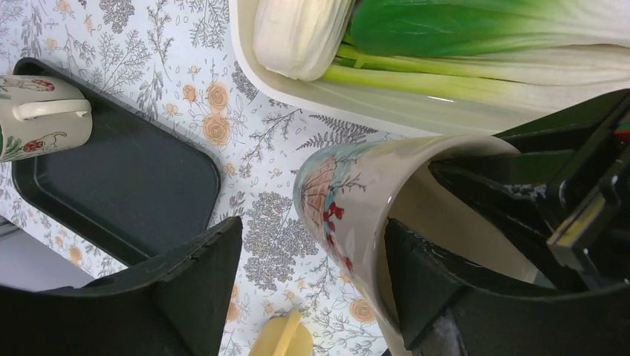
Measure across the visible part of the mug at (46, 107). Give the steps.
True size: about 9.9 cm
Endpoints: (46, 77), (46, 153)
Size in pixels = 153 - 77 = 76 px
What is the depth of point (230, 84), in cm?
37.8
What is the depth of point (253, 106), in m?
0.378
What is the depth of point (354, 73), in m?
0.310
